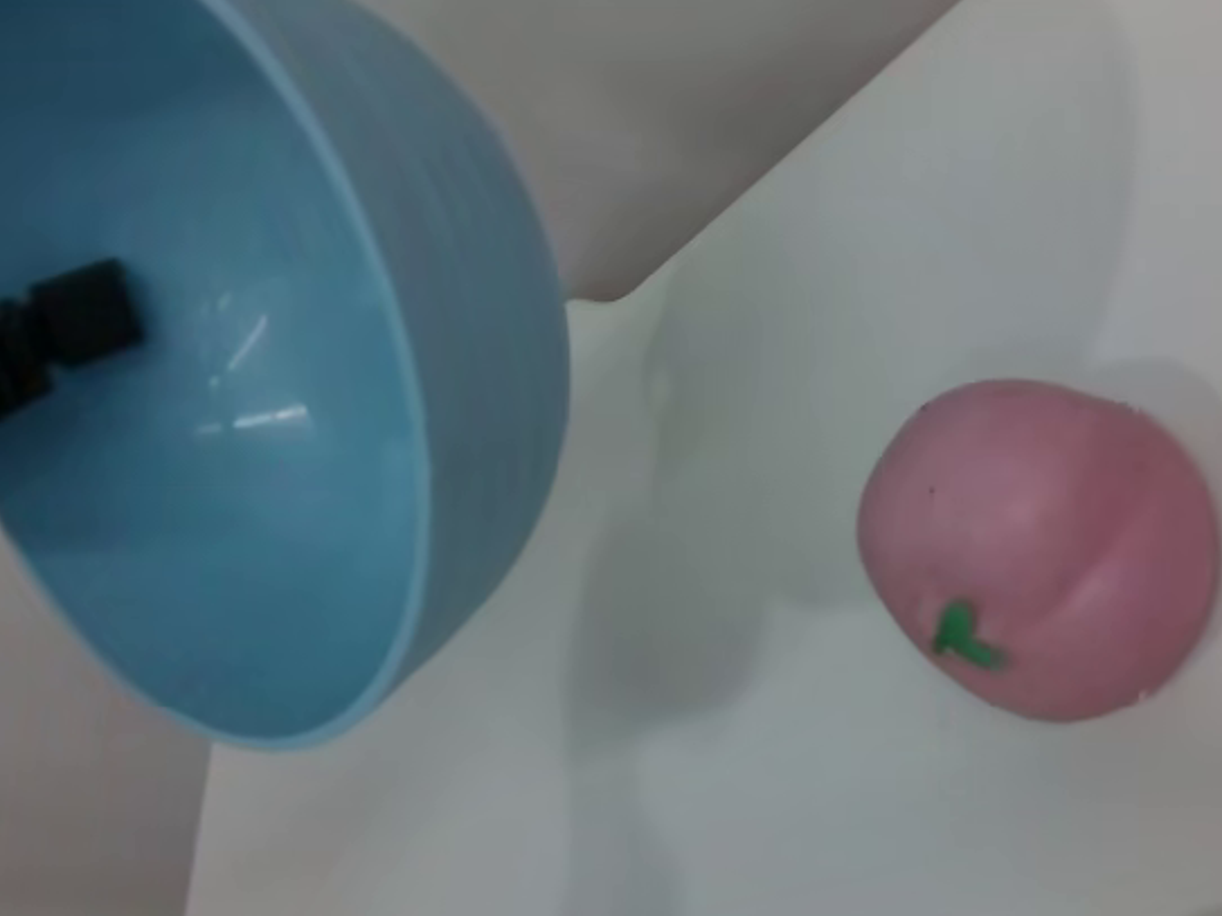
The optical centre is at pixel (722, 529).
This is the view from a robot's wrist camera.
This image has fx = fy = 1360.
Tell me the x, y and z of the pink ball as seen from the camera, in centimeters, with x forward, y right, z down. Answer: (22.5, 5.2, 0.1)
